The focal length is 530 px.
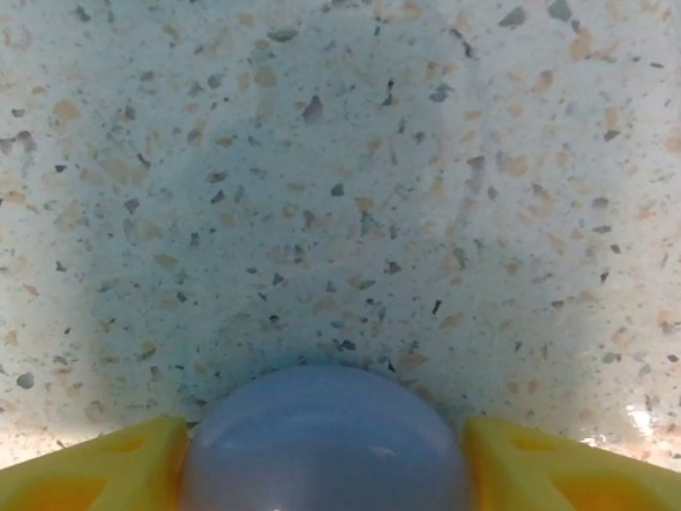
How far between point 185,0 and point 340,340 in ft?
0.20

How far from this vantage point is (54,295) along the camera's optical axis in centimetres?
9.0

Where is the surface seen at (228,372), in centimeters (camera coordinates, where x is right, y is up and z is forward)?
(-2.0, -2.1, 9.4)

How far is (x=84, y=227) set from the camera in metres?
0.09

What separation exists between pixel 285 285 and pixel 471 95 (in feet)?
0.14

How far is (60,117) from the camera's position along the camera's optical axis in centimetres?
8.2

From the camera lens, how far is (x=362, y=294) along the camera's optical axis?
3.52 inches

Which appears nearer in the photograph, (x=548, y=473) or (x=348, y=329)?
(x=548, y=473)

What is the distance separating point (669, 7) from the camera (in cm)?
7.7

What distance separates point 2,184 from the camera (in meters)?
0.09

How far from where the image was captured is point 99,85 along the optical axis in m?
0.08

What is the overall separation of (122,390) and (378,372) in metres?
0.05

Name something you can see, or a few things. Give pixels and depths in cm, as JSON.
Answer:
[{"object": "purple case", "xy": [327, 472], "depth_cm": 7.6}]

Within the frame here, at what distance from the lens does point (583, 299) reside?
89 millimetres

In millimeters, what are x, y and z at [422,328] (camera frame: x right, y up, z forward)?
(14, -12, 91)
